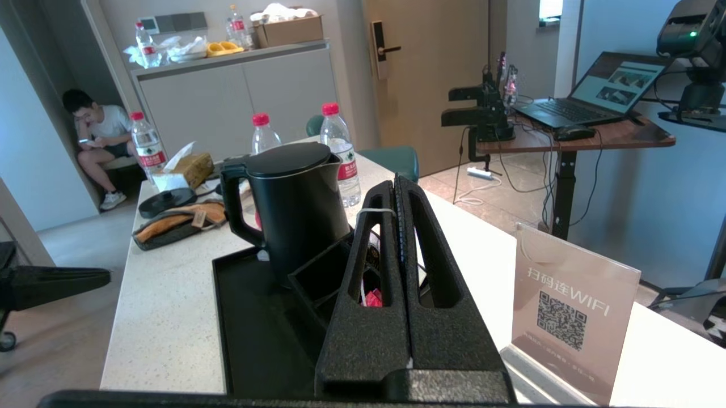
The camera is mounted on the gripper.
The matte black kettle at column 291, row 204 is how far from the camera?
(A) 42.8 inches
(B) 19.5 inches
B
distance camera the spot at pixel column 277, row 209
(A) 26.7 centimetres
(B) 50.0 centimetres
B
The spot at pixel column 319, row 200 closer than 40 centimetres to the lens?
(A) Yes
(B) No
B
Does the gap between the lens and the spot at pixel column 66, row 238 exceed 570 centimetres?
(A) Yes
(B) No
B
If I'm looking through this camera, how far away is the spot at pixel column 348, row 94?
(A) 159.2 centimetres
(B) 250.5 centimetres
B
